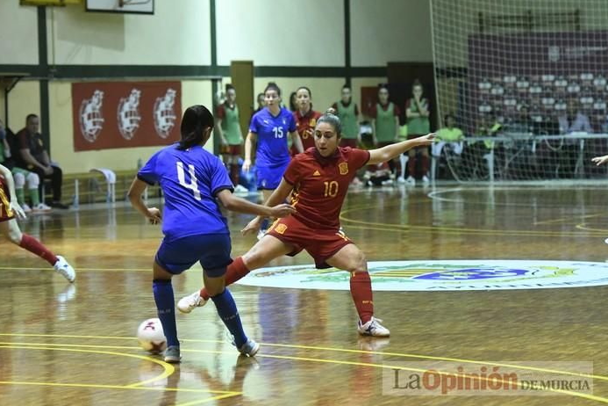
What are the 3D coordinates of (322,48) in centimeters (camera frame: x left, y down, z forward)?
(-49, -406, 3170)

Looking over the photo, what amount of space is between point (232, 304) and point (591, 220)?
11.6m

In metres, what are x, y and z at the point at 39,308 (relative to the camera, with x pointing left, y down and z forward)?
(2.41, 0.96, 10.98)

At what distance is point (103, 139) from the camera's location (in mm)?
25549

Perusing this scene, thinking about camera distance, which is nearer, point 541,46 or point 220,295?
point 220,295

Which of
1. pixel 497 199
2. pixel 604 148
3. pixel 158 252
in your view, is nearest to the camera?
pixel 158 252

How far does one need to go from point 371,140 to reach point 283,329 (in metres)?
21.5

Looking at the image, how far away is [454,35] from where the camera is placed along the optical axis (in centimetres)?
3197

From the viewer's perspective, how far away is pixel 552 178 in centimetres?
2898

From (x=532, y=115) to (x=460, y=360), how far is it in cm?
2244

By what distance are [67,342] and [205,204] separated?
1.97 metres

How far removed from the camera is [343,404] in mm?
6824

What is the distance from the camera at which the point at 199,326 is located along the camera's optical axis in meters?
9.77

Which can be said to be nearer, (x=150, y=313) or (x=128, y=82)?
(x=150, y=313)

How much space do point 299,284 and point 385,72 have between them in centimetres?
2200

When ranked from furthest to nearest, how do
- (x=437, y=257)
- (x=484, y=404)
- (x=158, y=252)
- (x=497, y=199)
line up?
(x=497, y=199)
(x=437, y=257)
(x=158, y=252)
(x=484, y=404)

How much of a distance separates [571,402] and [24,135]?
57.1 ft

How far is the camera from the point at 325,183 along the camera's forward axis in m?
9.31

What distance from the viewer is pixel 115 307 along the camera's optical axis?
10.9m

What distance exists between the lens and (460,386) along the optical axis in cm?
727

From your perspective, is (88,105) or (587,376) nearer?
(587,376)

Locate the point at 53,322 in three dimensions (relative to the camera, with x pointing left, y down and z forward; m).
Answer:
(2.11, 1.01, 10.10)

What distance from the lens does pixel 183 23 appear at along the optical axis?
27.6 m
